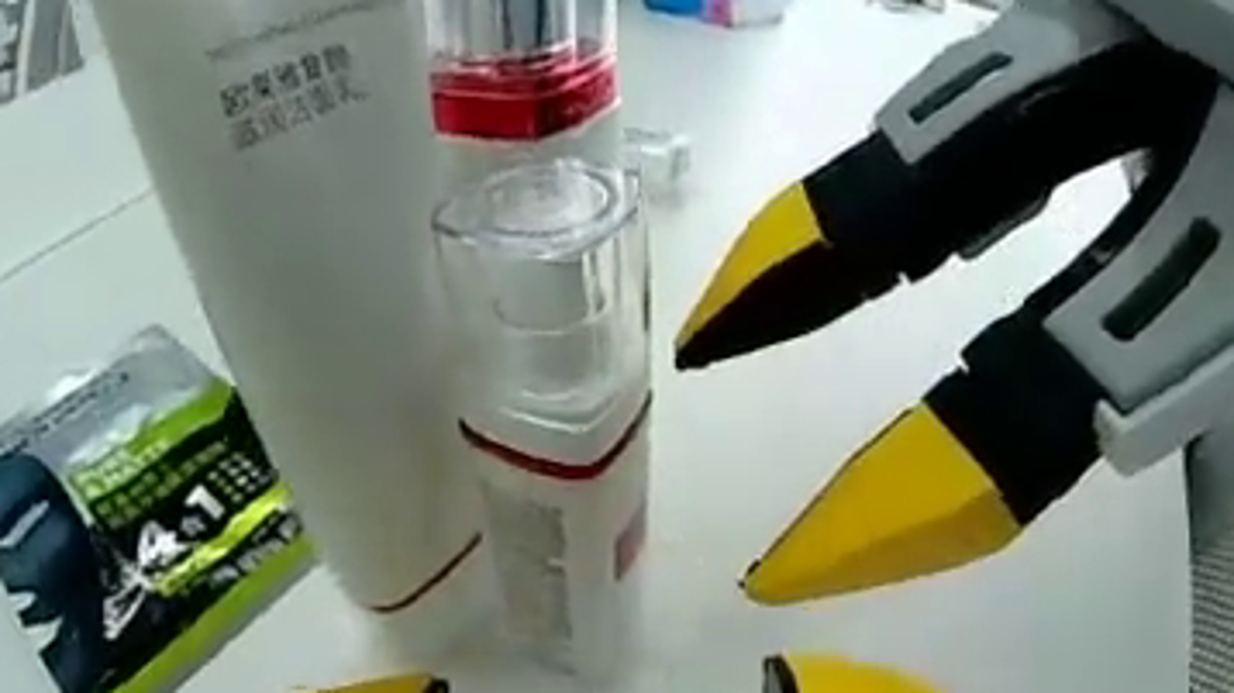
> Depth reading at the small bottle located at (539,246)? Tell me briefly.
I'd say 10.1 cm.
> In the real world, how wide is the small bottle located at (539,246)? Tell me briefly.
I'd put it at 3.1 cm.
